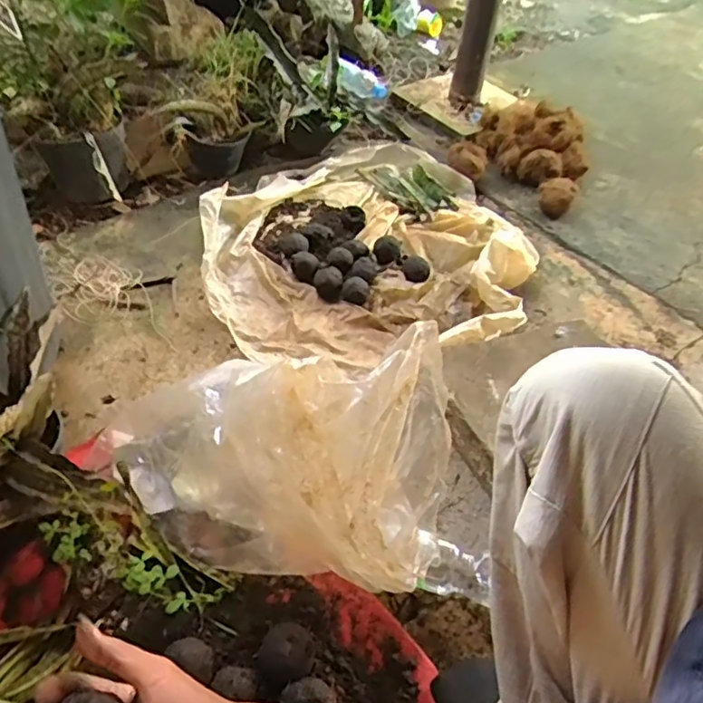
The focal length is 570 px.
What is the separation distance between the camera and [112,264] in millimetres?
1050

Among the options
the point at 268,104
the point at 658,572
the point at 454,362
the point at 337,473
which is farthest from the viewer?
the point at 268,104

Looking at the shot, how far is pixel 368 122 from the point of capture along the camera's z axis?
140.4 cm

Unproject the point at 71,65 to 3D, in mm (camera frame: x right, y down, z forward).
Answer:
(-576, -587, 1179)

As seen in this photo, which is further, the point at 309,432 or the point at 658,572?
the point at 309,432

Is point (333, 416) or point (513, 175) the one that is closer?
point (333, 416)

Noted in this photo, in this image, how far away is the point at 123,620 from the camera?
65.3 cm

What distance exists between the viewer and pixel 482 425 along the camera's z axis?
800mm

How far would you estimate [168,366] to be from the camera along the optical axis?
0.917 metres

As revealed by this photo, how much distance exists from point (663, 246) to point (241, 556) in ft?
3.503

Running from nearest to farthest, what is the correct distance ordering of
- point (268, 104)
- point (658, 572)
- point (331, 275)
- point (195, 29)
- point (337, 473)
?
point (658, 572), point (337, 473), point (331, 275), point (268, 104), point (195, 29)

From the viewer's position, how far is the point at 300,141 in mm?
1341

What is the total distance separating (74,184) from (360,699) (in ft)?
3.646

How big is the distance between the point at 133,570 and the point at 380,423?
1.033 feet

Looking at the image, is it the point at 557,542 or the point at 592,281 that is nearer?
the point at 557,542

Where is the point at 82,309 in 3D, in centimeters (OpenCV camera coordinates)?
(-45.7, -7.2, 97.6)

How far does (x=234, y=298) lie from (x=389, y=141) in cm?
64.6

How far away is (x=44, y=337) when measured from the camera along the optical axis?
2.401ft

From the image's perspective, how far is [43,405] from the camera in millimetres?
707

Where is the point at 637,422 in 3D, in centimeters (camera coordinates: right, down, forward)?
(16.8, 4.2, 33.8)

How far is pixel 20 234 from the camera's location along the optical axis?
0.738m

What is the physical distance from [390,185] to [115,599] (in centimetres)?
98.8

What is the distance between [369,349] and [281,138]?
644mm
